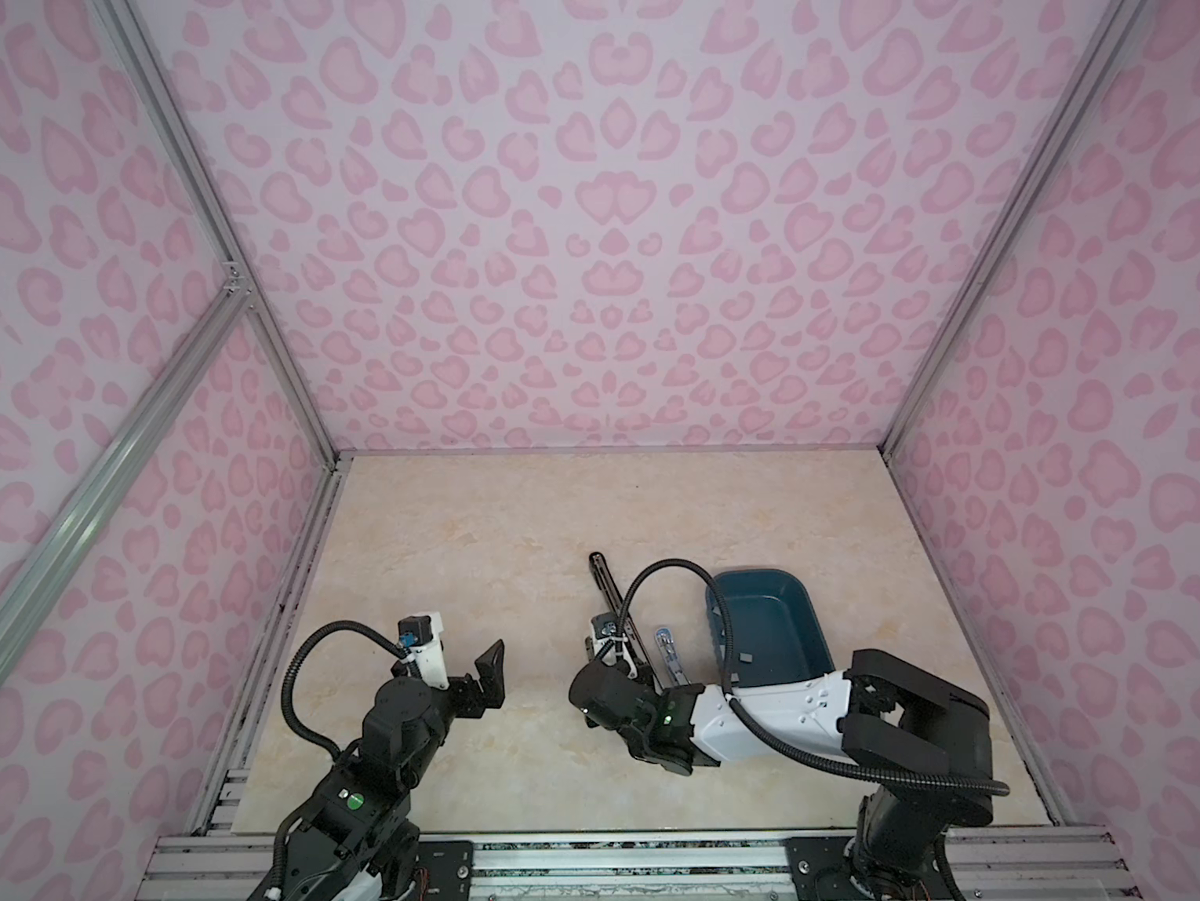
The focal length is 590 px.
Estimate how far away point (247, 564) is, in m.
0.995
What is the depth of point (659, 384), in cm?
114.8
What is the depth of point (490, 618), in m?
0.997
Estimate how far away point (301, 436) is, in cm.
119.0
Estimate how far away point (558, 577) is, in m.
1.051
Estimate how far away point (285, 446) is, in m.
1.125
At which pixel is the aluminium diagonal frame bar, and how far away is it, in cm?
(193, 352), 81.5 cm
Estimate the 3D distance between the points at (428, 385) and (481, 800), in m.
0.738
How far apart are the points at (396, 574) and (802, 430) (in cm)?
86.4
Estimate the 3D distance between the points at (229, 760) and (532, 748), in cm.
46.1
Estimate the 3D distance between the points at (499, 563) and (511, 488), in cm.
19.2
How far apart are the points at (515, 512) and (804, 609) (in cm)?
54.3
